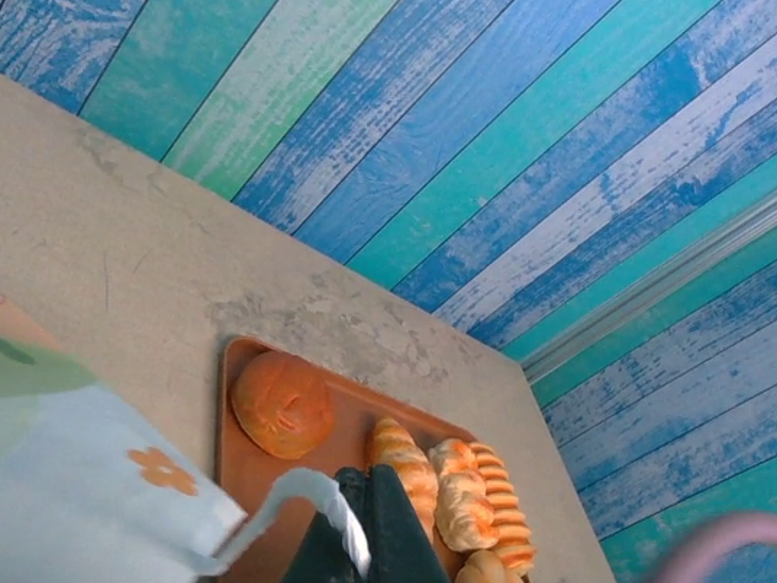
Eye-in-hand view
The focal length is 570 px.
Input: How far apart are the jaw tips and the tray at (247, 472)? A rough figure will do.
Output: 37 centimeters.
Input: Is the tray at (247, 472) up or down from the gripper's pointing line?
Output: Down.
